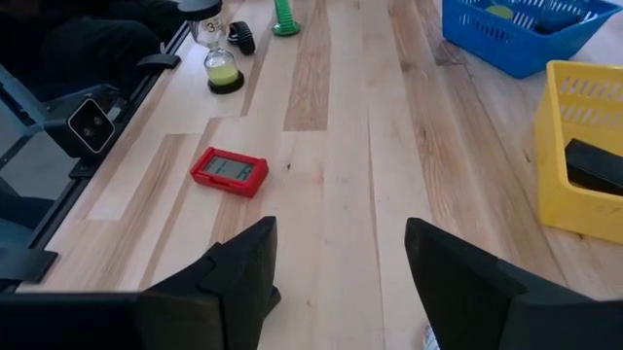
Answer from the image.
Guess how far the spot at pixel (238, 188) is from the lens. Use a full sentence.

From the viewpoint of this photo, the spot at pixel (238, 188) is 27 cm away.

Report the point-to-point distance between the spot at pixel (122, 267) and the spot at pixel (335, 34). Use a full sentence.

The straight-line distance between the spot at pixel (122, 267) and the spot at pixel (335, 34) is 40 cm.

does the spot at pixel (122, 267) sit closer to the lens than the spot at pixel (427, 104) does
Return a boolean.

true

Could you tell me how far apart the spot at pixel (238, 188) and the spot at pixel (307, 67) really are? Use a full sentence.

The Euclidean distance from the spot at pixel (238, 188) to the spot at pixel (307, 67) measures 21 cm.

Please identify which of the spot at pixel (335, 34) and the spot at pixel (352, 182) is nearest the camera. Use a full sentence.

Out of the spot at pixel (335, 34) and the spot at pixel (352, 182), closest to the camera is the spot at pixel (352, 182).

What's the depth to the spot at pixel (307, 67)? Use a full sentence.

The z-distance from the camera to the spot at pixel (307, 67) is 41 cm.

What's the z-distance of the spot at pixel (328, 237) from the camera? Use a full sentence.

The z-distance from the camera to the spot at pixel (328, 237) is 25 cm.

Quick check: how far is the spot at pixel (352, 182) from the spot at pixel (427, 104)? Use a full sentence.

The 3D distance between the spot at pixel (352, 182) and the spot at pixel (427, 104) comes to 14 cm.

